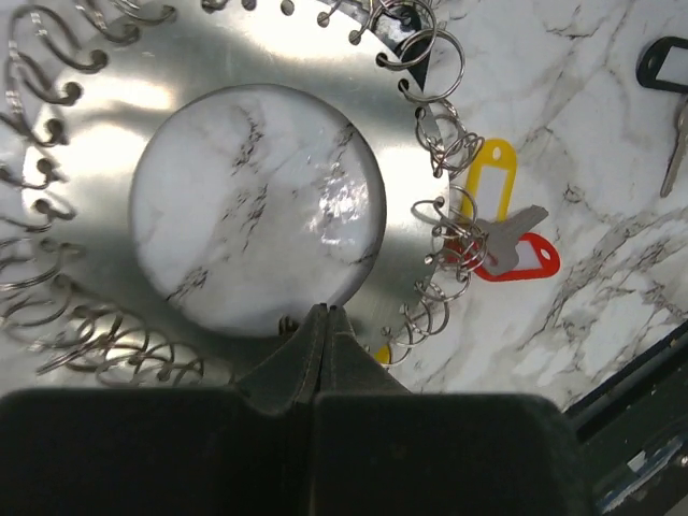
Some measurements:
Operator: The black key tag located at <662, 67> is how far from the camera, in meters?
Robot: Roughly 0.198 m.
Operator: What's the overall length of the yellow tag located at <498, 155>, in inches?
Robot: Roughly 1.3 in at its longest.
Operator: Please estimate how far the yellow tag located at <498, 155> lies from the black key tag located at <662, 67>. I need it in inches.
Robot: I'd say 4.0 in.
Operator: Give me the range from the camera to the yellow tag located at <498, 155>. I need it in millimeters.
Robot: I'd estimate 177 mm.
